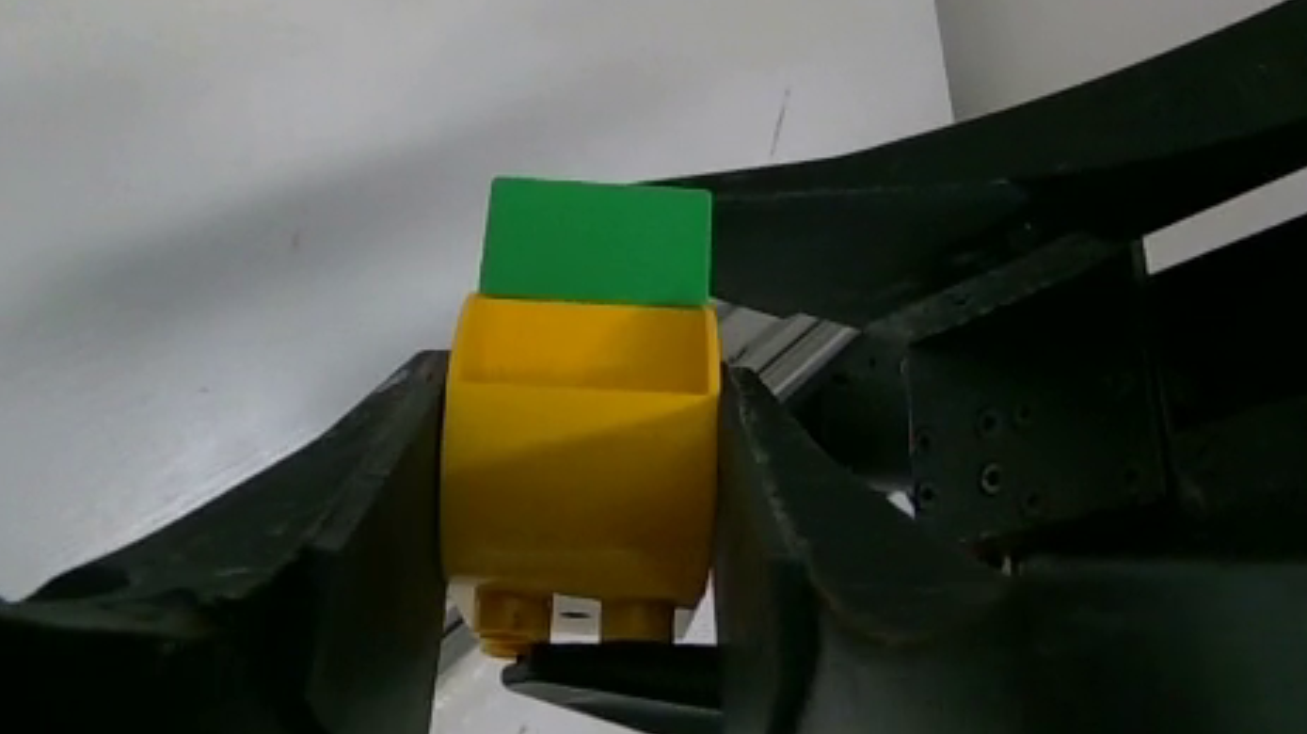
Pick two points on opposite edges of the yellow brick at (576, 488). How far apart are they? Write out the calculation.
True span ≈ 3.7 cm
Endpoints: (571, 595), (587, 307)
Span in pixels = √((587 - 571)² + (595 - 307)²) = 288 px
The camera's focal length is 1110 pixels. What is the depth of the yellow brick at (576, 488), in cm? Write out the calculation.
Distance = focal length · true span / span in pixels = 1110 · 3.7 / 288 = 14.3 cm
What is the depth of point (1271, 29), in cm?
15.4
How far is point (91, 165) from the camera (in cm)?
32.6
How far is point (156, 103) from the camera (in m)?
0.343
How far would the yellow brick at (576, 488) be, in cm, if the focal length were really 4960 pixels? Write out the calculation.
Distance = focal length · true span / span in pixels = 4960 · 3.7 / 288 = 63.7 cm
